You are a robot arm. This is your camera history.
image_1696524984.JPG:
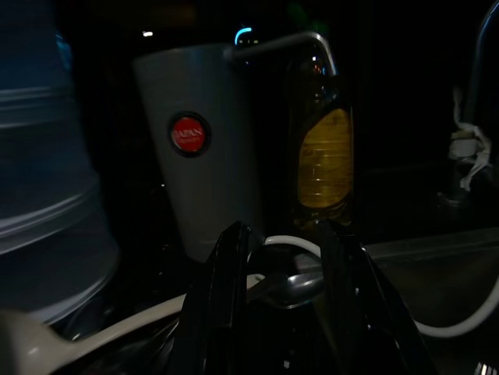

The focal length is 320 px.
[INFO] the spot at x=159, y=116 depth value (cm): 31.9
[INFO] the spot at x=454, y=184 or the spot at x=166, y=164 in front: spot at x=166, y=164
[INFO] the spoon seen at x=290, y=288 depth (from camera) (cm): 32.3
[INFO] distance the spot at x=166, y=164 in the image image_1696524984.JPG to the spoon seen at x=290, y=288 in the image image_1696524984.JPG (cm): 18.2
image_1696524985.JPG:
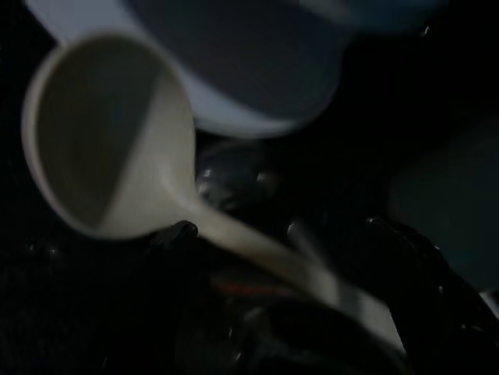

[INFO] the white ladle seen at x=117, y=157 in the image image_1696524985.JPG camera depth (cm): 12.1
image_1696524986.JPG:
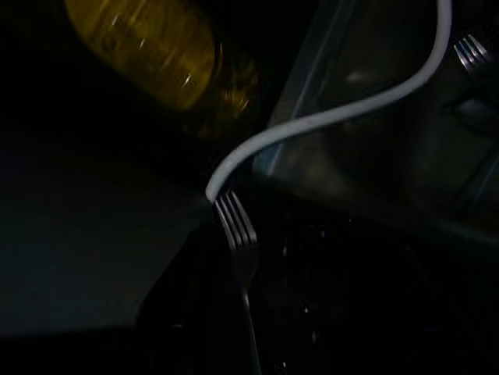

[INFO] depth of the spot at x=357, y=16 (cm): 28.4
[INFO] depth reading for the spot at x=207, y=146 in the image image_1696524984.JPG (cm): 32.2
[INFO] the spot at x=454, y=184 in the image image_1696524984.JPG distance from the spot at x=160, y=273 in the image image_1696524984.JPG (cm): 41.5
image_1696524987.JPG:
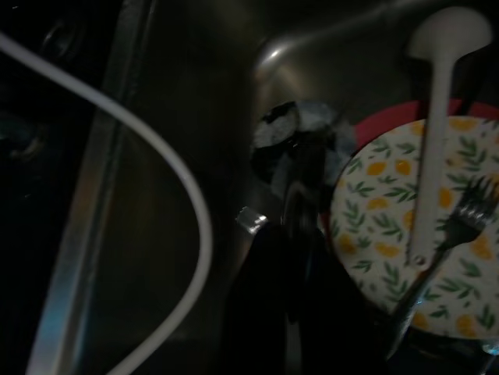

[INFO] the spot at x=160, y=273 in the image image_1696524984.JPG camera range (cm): 37.2
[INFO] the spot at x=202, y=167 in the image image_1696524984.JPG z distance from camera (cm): 33.1
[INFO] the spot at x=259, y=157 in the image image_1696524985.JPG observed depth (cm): 20.4
